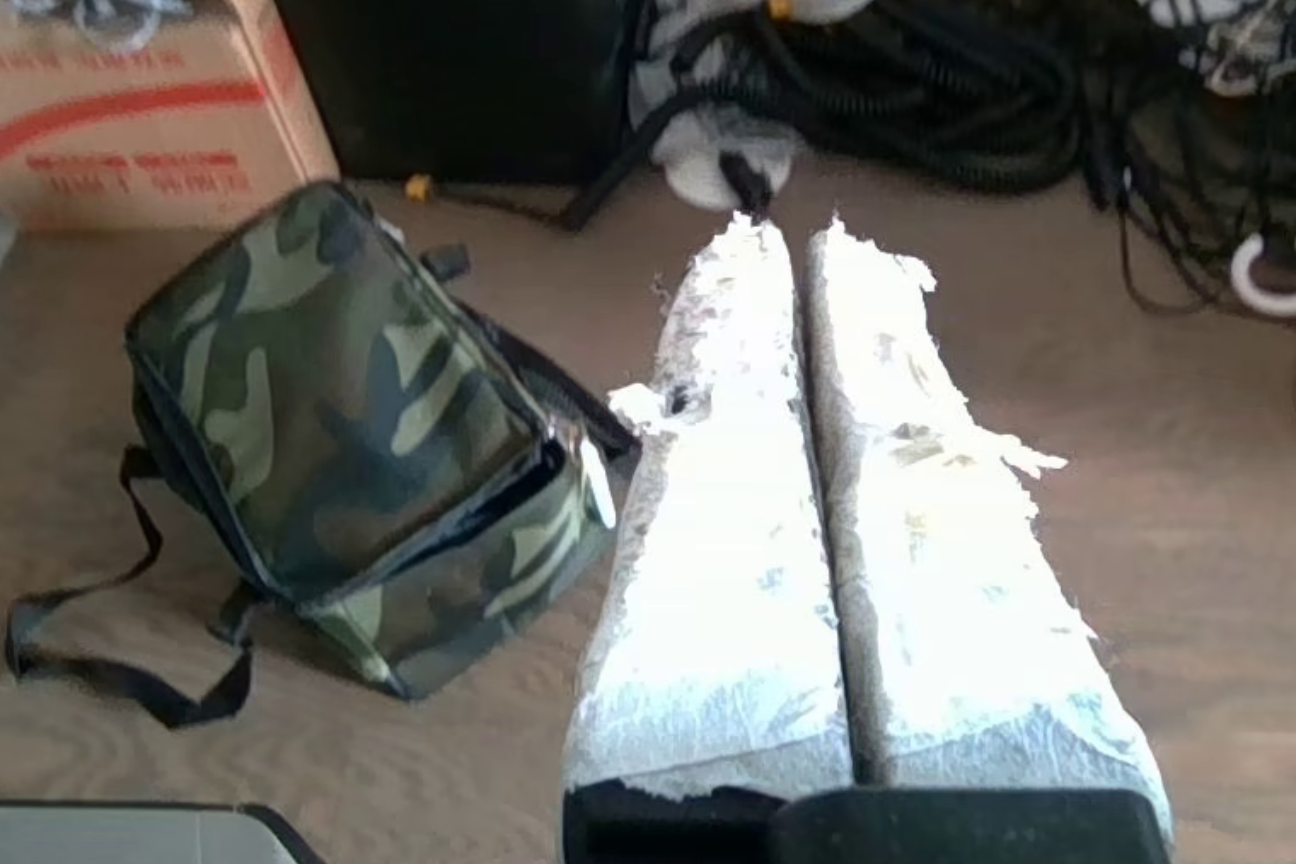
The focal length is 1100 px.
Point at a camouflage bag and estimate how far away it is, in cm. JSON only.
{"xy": [381, 443], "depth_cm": 66.8}
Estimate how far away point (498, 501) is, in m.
0.654
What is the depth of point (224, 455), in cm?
67.6
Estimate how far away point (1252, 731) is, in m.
0.704
